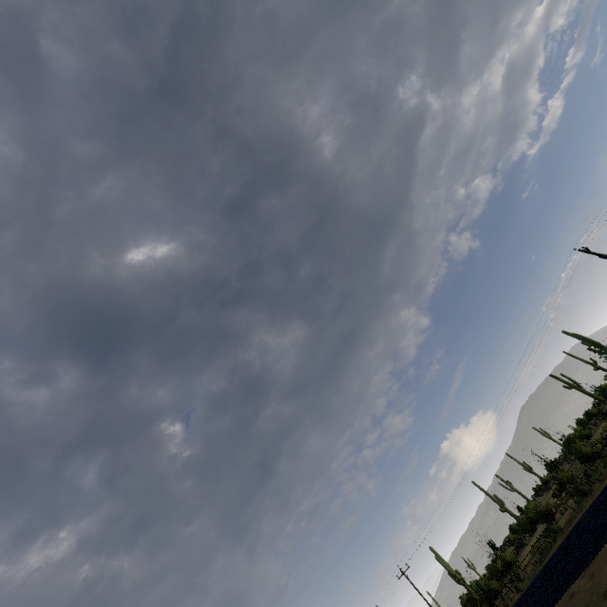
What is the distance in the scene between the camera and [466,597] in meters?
66.1

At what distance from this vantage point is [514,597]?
25953 mm

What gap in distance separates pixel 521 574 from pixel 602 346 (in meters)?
32.5

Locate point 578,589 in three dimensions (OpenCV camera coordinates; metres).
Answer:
(12.69, 13.21, 14.02)

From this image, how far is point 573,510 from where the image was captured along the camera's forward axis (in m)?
24.3

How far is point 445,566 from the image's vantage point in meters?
46.8

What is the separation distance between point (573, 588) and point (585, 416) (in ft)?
168

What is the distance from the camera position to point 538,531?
116ft

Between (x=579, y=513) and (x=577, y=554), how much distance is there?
7794mm

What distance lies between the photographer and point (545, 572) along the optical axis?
2075 cm

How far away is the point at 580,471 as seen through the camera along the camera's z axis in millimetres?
31375

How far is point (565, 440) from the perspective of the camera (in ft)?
165

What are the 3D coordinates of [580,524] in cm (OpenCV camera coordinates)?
(1807, 1442, 1977)

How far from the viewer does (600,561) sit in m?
13.6

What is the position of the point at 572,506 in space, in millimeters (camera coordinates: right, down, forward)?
(22481, 17009, 25375)
